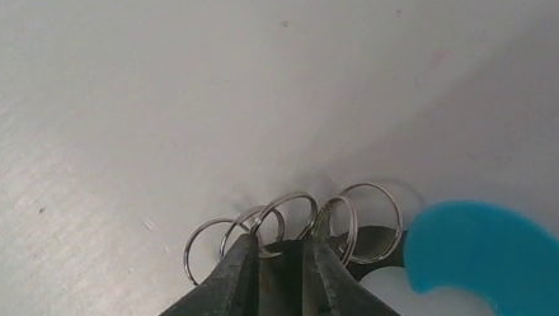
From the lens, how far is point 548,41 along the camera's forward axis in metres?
0.15

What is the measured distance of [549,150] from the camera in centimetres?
15.4

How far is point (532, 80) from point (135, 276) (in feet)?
0.43

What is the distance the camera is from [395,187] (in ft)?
0.52

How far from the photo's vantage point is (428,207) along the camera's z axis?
15.8 cm

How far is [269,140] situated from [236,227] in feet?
0.09

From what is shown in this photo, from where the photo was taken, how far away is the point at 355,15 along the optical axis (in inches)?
6.34

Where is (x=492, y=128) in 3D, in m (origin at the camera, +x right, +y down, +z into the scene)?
(0.061, -0.008, 0.156)

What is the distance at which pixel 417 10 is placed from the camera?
0.521ft

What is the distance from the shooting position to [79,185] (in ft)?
0.56

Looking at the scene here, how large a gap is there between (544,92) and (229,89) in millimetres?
91

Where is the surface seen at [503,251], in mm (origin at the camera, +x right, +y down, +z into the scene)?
(64, 27, 154)

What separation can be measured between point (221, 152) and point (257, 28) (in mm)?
39

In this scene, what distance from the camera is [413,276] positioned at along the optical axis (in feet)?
0.52

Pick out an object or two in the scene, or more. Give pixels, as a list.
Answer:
- light-blue band [517, 273]
